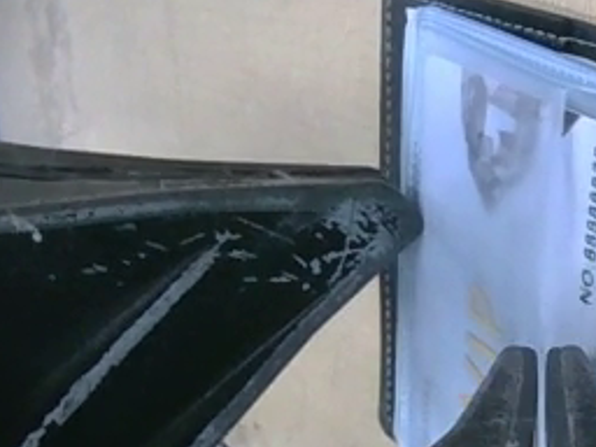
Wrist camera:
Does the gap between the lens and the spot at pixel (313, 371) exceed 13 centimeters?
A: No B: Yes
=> B
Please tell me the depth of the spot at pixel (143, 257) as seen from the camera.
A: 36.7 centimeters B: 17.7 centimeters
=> B
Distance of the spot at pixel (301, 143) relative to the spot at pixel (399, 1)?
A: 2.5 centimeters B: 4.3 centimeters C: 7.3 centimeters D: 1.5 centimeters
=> C
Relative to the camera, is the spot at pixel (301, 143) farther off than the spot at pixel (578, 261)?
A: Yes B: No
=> A
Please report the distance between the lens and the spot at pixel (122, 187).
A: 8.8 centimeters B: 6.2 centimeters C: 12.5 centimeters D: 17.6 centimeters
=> D
